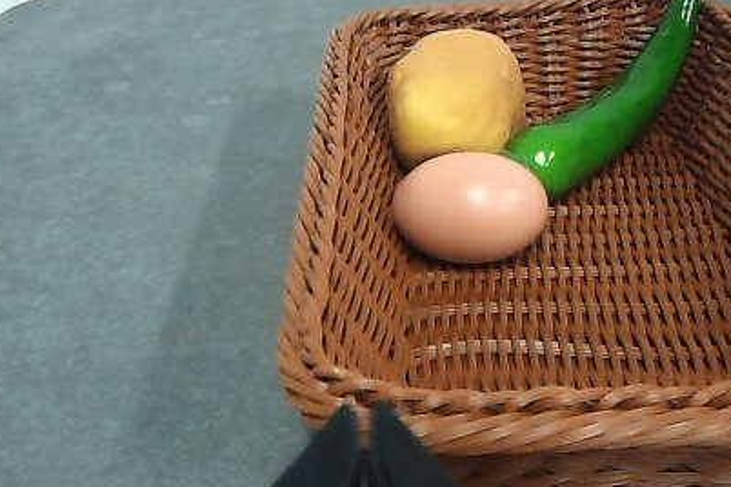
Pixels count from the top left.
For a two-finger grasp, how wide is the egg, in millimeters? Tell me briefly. 42 mm or so.
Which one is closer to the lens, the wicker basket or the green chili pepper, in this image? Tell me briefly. The wicker basket, I think.
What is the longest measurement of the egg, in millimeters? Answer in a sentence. I'd guess 59 mm.
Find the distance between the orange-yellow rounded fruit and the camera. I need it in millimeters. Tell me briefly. Maybe 345 mm.
